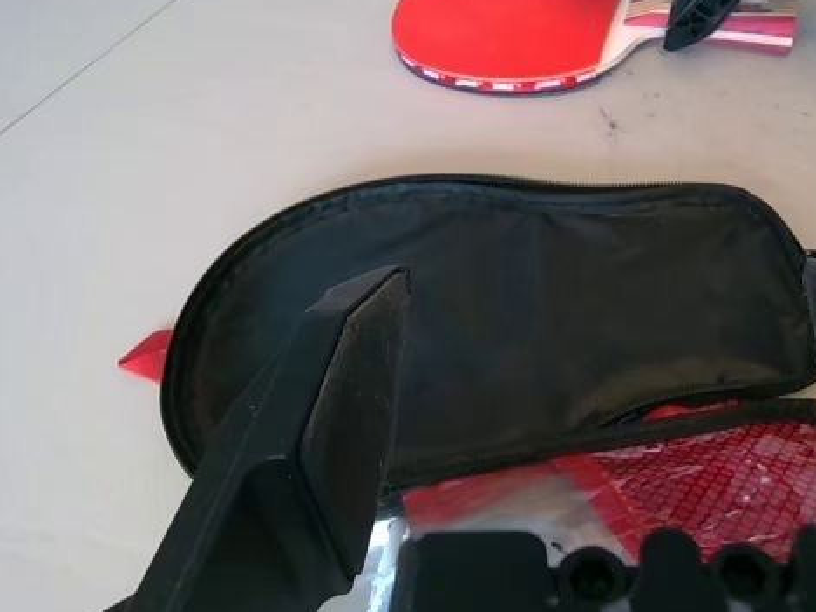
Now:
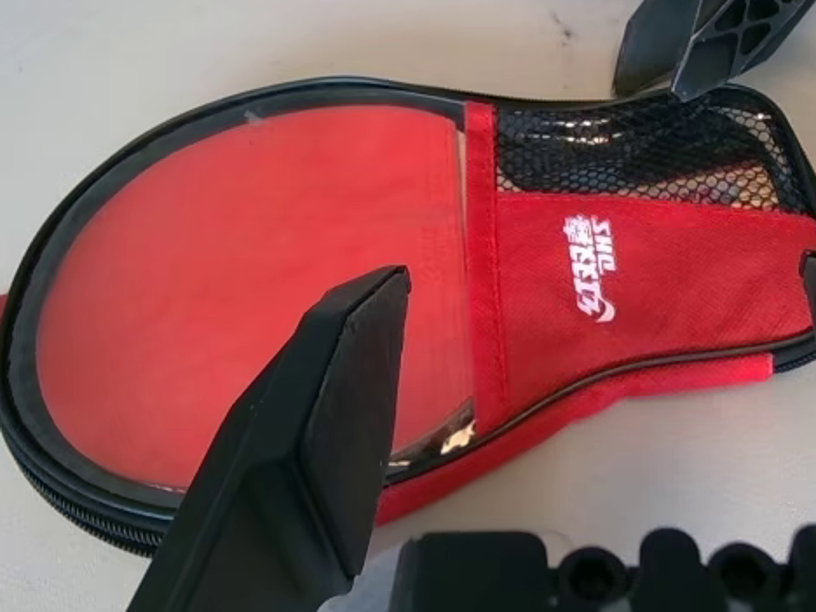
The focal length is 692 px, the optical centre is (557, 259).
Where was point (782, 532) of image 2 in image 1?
hidden
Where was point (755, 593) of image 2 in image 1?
on the gripper
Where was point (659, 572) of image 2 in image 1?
on the gripper
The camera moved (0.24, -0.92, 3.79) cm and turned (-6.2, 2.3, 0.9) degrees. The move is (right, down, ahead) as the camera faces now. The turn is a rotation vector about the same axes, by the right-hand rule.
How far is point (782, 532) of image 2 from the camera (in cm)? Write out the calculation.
In image 1: hidden, so can't triangulate
Depth: about 21.1 cm
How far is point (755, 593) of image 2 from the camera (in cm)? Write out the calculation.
In image 1: it moves with the camera, so can't triangulate
Depth: about 6.5 cm
